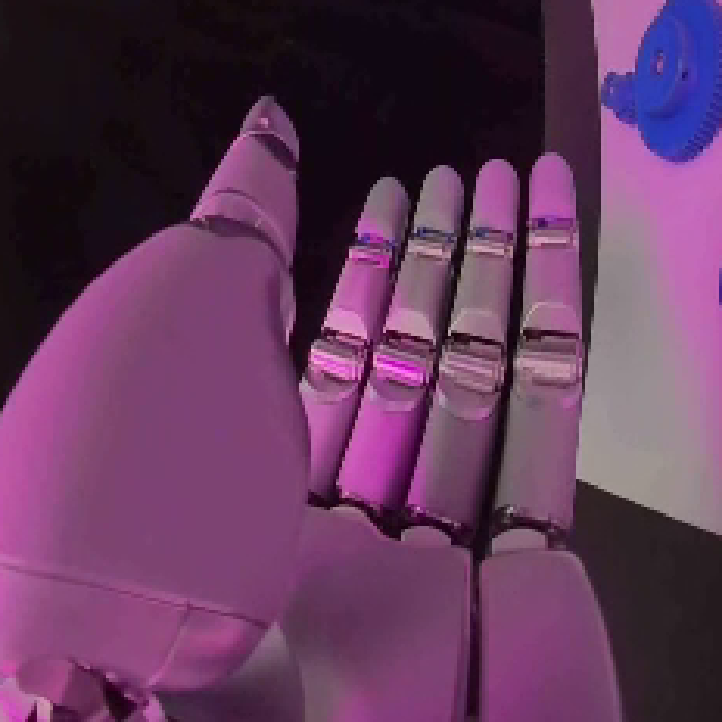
farthest of the spot at pixel (617, 200) and the spot at pixel (247, 88) - The spot at pixel (247, 88)
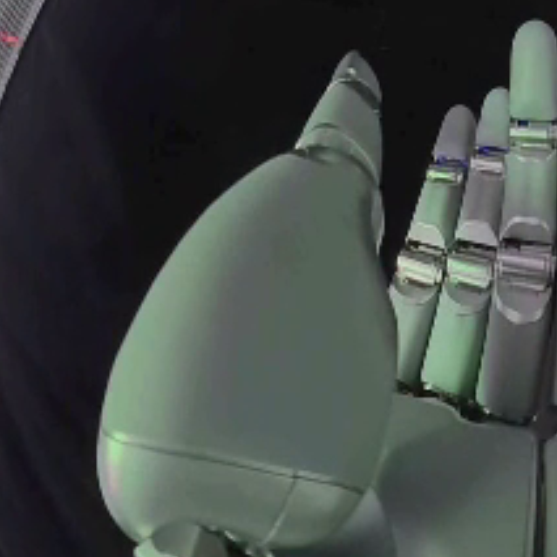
farthest of the spot at pixel (32, 150) and the spot at pixel (422, 134) - The spot at pixel (32, 150)
